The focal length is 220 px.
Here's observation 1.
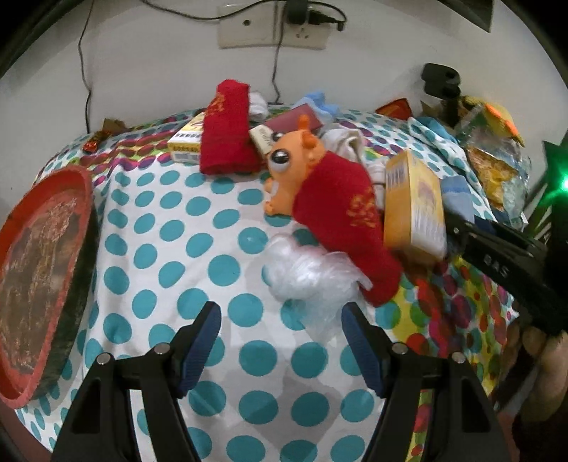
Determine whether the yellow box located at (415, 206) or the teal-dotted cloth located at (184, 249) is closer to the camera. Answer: The yellow box.
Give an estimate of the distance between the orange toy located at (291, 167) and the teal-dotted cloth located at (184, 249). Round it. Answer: 11 cm.
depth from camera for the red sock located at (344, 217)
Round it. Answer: 13 cm.
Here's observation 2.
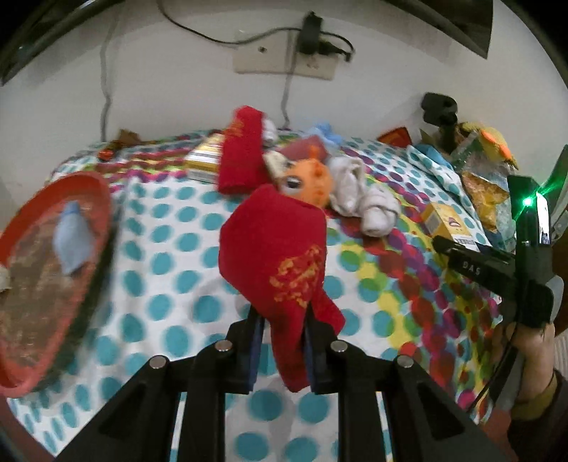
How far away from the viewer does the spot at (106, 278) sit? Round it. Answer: 15 cm.
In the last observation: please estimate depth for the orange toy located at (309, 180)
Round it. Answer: 17 cm.
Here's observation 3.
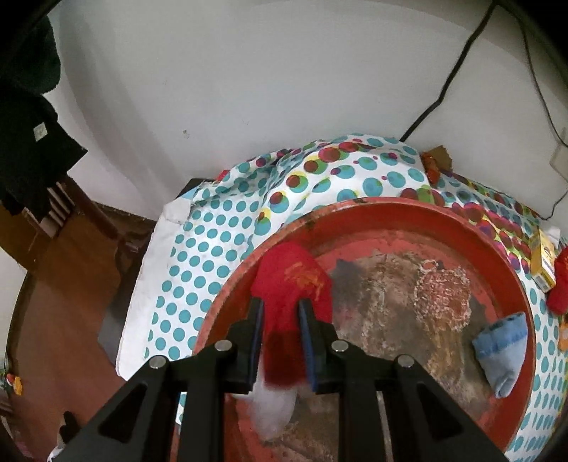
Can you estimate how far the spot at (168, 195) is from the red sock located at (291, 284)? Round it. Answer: 74 cm.
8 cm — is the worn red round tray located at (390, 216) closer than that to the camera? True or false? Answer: False.
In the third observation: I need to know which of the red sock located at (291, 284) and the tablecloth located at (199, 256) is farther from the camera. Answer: The tablecloth.
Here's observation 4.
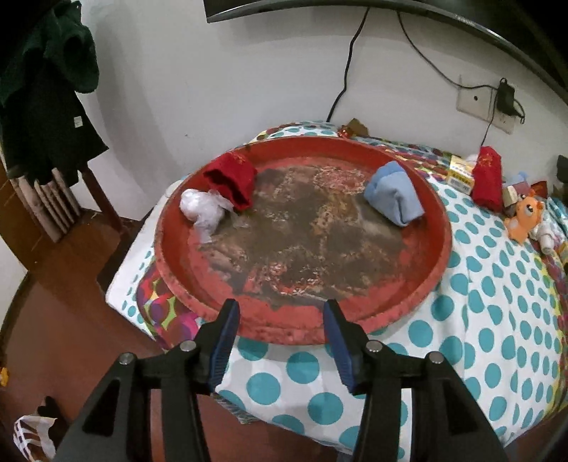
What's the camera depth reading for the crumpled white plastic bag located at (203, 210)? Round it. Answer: 23 cm.
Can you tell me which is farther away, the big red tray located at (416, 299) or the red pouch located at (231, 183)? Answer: The red pouch.
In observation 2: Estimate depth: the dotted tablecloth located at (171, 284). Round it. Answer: 17 cm.
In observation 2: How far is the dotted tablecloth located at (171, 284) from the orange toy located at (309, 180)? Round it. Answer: 15 cm.
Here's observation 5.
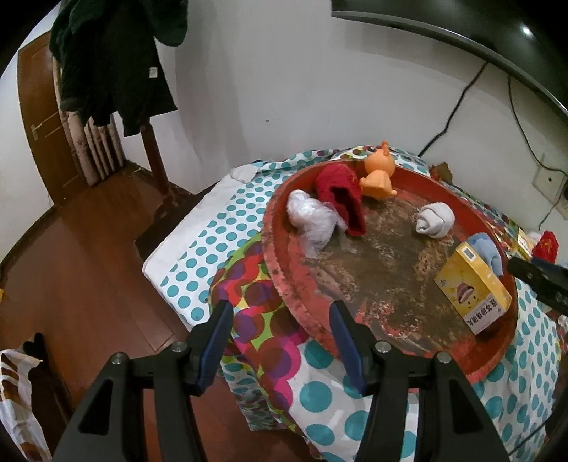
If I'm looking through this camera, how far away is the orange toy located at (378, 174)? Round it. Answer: 26 cm.
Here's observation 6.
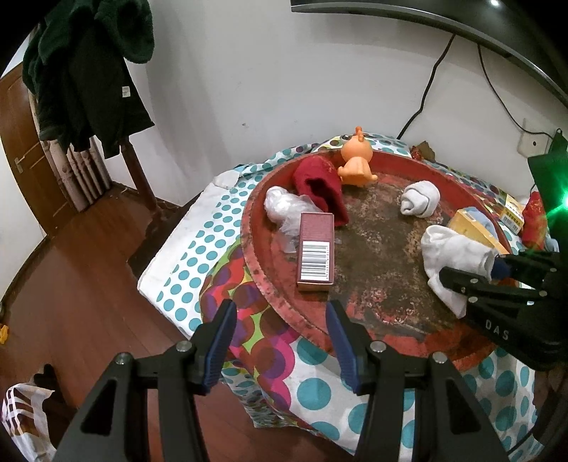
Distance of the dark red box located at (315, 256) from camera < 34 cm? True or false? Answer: True.
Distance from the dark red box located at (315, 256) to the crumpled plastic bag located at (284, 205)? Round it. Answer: 7 cm.
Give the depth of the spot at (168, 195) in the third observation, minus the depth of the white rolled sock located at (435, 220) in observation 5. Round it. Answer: 49 cm.
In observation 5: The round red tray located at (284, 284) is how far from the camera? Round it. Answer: 16 cm.
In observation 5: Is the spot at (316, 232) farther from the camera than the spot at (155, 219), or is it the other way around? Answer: The spot at (155, 219).
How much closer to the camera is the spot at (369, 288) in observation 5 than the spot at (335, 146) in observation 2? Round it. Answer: 4 cm.
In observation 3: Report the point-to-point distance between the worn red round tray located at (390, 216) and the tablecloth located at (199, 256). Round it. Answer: 34 cm.
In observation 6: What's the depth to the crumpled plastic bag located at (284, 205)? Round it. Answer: 22 cm.
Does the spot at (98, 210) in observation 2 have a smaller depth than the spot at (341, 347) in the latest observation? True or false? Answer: False.
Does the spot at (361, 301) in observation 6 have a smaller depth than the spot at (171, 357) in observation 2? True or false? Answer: False.
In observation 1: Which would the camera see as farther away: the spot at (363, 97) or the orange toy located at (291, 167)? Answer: The spot at (363, 97).
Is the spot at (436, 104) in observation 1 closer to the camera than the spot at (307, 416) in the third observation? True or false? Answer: False.
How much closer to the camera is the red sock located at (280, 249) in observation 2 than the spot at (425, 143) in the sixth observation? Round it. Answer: 26 cm.
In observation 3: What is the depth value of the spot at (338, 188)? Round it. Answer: 23 cm.
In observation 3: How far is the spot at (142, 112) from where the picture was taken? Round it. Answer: 40 cm.
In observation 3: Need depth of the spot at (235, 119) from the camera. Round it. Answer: 36 cm.
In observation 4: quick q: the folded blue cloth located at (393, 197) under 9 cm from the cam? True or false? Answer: False.
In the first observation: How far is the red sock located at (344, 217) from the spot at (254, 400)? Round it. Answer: 13 cm.
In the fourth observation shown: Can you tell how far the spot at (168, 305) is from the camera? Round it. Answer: 19 cm.
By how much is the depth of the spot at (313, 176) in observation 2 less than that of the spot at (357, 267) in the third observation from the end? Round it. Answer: 3 cm.
